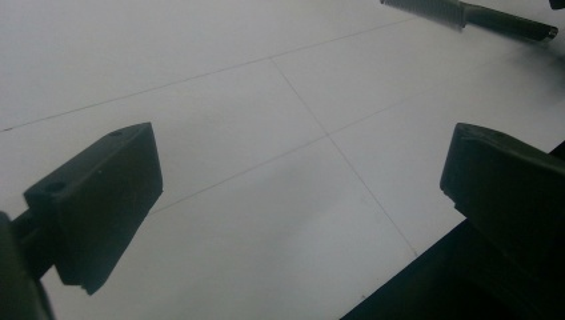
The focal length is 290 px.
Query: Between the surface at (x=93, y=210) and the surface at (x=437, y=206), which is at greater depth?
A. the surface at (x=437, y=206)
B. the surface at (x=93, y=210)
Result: A
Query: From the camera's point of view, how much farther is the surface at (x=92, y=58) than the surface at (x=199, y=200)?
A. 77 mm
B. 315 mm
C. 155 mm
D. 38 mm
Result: D
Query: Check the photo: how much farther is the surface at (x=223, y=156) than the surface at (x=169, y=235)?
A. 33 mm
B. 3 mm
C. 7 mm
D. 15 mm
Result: A
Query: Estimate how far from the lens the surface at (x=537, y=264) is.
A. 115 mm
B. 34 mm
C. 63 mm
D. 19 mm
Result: C
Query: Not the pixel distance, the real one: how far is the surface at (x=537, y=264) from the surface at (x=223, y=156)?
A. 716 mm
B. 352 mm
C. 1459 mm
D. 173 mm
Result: D
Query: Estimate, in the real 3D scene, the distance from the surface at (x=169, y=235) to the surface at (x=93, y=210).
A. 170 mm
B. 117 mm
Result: B
